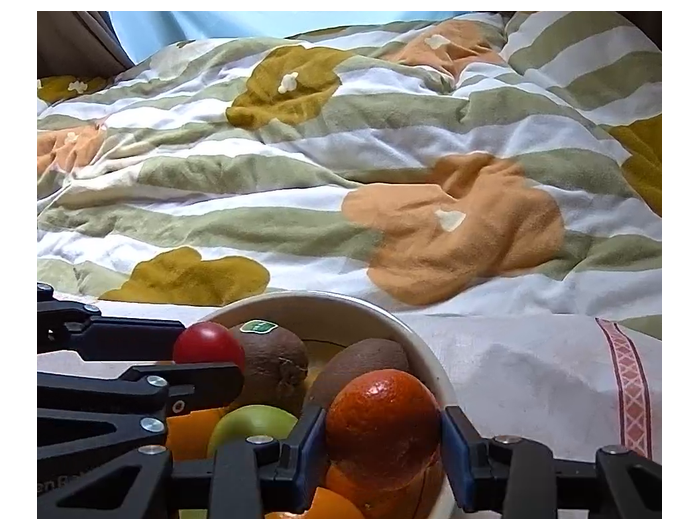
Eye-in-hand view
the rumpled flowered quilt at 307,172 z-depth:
29.5 in.
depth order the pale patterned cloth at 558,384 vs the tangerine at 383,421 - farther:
The pale patterned cloth.
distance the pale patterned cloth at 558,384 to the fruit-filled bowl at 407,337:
3.5 in.
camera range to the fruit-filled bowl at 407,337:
10.2 in.
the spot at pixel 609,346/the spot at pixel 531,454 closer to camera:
The spot at pixel 531,454.
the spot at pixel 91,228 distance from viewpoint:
33.0 in.
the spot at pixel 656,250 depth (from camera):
19.8 in.
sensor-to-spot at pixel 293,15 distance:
52.7 in.
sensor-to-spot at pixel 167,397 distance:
5.9 in.
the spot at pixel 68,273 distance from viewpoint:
30.3 in.
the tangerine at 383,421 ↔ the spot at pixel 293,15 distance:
57.3 in.
